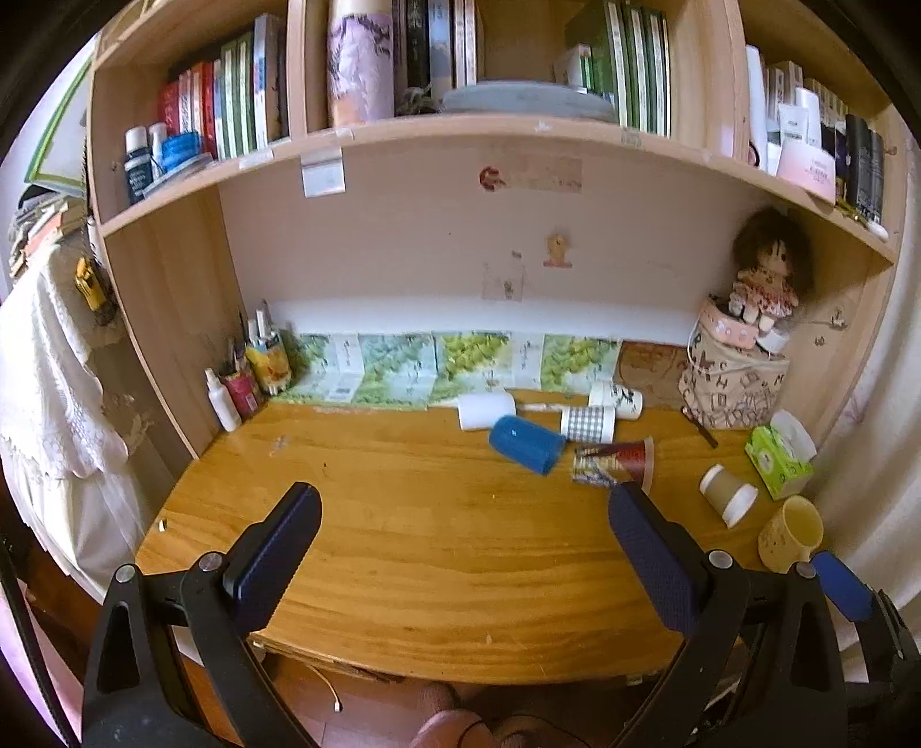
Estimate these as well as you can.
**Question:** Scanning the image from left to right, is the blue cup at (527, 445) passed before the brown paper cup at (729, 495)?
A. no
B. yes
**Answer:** B. yes

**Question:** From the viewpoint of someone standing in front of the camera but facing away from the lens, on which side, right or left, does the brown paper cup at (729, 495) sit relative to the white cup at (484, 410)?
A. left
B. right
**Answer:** B. right

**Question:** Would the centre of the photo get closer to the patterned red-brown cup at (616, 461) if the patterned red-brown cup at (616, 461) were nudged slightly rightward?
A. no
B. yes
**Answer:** A. no

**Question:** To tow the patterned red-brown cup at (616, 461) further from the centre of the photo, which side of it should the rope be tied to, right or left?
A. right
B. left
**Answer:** A. right

